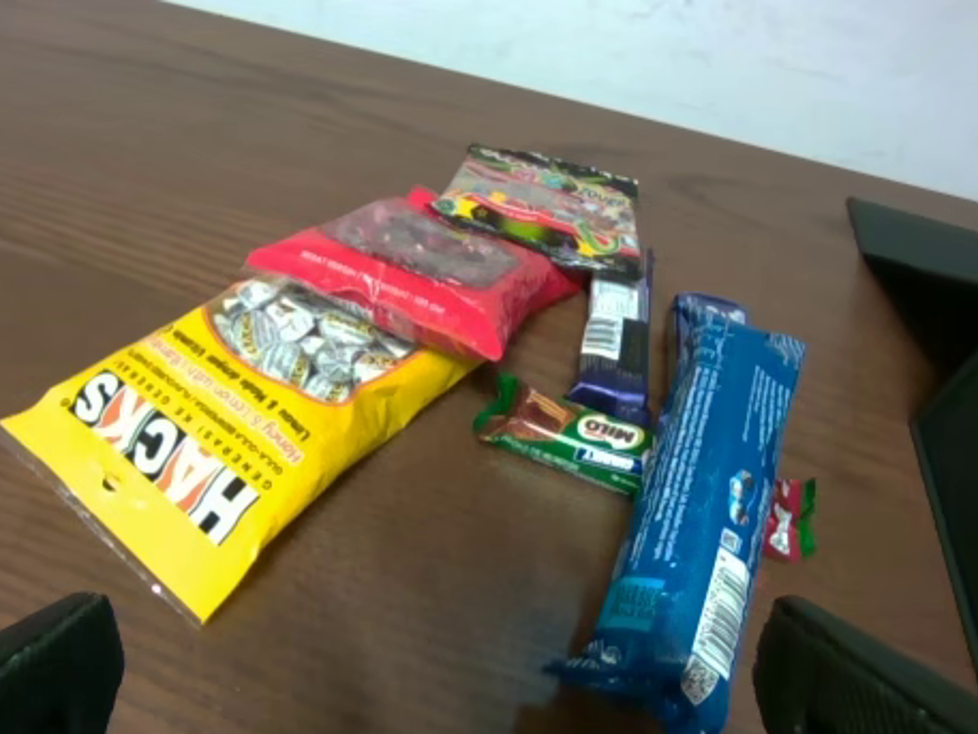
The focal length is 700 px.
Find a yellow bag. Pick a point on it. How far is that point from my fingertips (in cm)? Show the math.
Where the fingertips would meet: pixel (427, 631), depth ≈ 9.5 cm
Yellow bag: pixel (193, 439), depth ≈ 24.7 cm
Forward = object depth - fingertip depth = 24.7 - 9.5 = 15.2 cm
Right of the fingertips ≈ -8.5 cm
Down from the fingertips ≈ -1.4 cm
Total distance = sqrt(forward^2 + right^2 + down^2) = sqrt(15.2^2 + (-8.5)^2 + (-1.4)^2) = 17.5 cm
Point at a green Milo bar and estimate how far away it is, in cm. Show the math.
Location: (563, 435)
Edge pixels: (552, 465), (576, 406)
Apparent span = sqrt((576 - 552)^2 + (465 - 406)^2) = 64 px
Actual span ≈ 2.7 cm
Depth = focal length * actual span / apparent span = 700 * 2.7 / 64 = 29.5 cm
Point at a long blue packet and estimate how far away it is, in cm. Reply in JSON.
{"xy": [658, 655], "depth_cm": 19.9}
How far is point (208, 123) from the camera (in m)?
0.459
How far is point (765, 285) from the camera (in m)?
0.416
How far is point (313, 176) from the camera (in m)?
0.430
